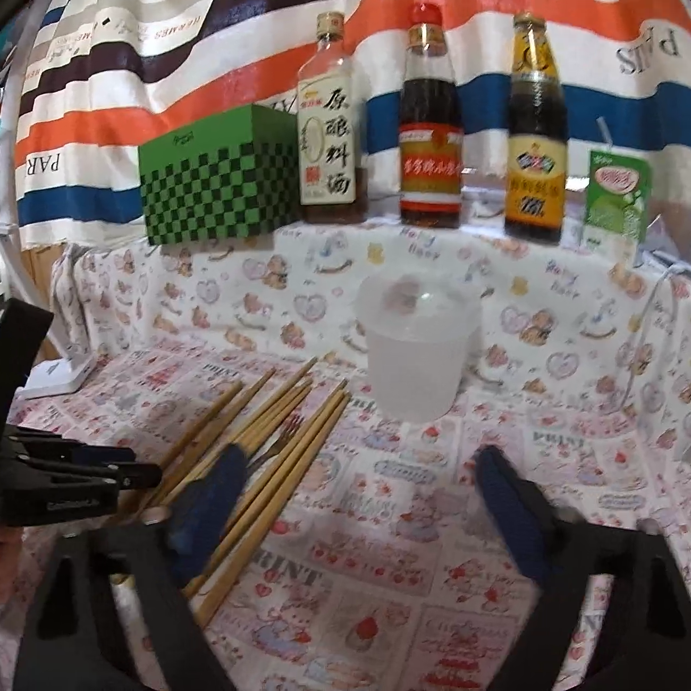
- longest side of the translucent plastic cup at (418, 320): 131 millimetres.
- farther of the green drink carton at (220, 176) and the translucent plastic cup at (418, 320): The green drink carton.
- the small fork at (291, 426) z-depth: 260 millimetres.
- the translucent plastic cup at (418, 320) - width: 77 millimetres.
